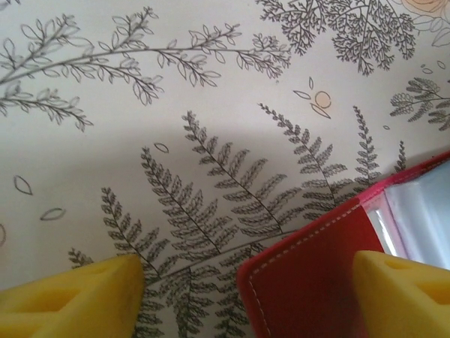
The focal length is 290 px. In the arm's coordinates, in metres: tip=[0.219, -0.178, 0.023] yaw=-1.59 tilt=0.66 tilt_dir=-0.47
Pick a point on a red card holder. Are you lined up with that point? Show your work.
Red card holder: pixel (295, 288)
Going straight down, the gripper lands at: (248, 265)
Offset right in the image ≈ 0.011 m
Offset up in the image ≈ -0.006 m
Image right, in the arm's axes = (cos(yaw), sin(yaw)) = (cos(-1.59), sin(-1.59)) = (-0.019, -1.000)
Image up, in the arm's axes = (-sin(yaw), cos(yaw)) = (1.000, -0.019)
Move = offset right * image right + offset up * image up = 0.011 * (-0.019, -1.000) + (-0.006) * (1.000, -0.019) = (-0.006, -0.011) m
Goal = tip + move = (0.219, -0.178) + (-0.006, -0.011) = (0.213, -0.189) m
Length of the move = sqrt((-0.006)^2 + (-0.011)^2) = 0.013 m
Lined up (within 0.02 m)? 0.013 < 0.02, so yes
